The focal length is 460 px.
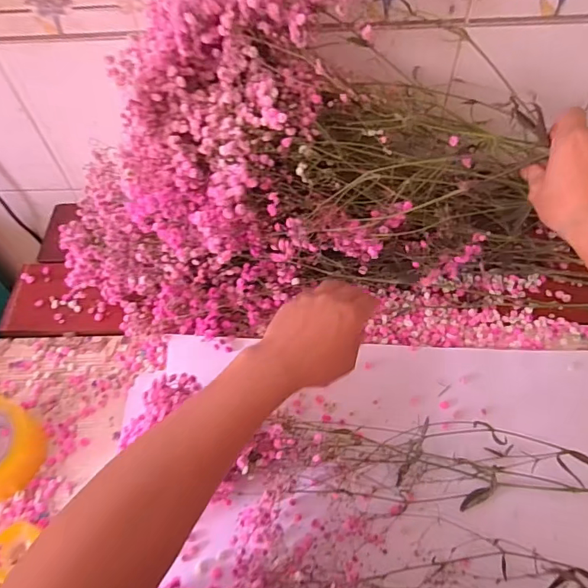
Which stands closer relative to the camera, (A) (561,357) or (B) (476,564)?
(B) (476,564)

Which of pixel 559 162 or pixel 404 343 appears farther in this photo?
pixel 404 343

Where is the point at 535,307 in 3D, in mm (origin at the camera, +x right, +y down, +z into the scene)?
(331, 21, 626)

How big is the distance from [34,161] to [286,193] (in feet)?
1.563

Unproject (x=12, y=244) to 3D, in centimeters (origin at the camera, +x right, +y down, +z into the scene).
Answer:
(-55.3, -9.5, 90.9)

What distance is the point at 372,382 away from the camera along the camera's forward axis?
22.23 inches

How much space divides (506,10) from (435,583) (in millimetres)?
648

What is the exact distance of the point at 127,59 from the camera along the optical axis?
0.559 m

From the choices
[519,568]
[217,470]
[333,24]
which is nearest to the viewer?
[217,470]

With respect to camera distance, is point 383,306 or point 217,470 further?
point 383,306

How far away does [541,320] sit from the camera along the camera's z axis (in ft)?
2.018

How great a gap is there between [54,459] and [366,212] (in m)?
0.492

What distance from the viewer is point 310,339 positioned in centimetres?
38.7

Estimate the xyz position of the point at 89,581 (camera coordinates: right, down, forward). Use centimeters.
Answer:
(-11.1, 15.6, 23.5)

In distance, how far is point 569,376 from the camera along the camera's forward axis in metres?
0.558

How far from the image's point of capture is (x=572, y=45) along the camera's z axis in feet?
1.975

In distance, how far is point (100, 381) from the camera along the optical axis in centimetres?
59.7

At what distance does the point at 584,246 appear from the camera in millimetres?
380

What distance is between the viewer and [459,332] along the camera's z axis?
60.7 cm

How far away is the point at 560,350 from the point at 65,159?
31.18 inches

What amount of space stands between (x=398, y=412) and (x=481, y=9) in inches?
19.32

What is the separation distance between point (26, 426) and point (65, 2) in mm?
509

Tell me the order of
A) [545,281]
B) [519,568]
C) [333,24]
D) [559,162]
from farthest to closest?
1. [545,281]
2. [333,24]
3. [519,568]
4. [559,162]
